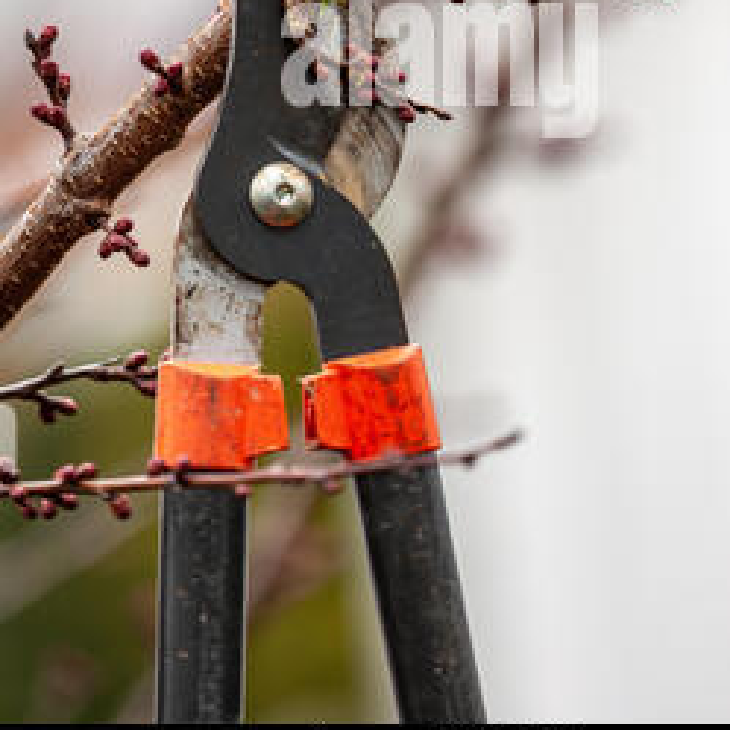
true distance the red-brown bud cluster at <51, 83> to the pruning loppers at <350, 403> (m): 0.152
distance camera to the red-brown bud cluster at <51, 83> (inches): 30.2
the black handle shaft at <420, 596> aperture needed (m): 0.025
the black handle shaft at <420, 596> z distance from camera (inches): 27.7
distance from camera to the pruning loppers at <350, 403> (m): 0.718
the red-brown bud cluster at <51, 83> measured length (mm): 39
